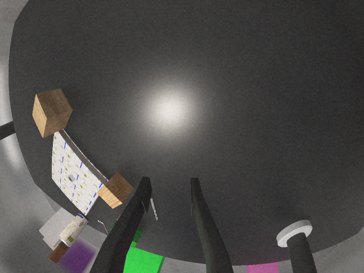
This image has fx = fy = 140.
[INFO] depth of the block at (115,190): 20 cm
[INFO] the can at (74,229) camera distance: 30 cm
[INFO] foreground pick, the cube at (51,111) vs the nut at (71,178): The cube
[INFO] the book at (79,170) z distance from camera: 24 cm
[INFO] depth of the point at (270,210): 19 cm
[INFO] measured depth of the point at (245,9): 10 cm
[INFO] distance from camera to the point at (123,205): 26 cm
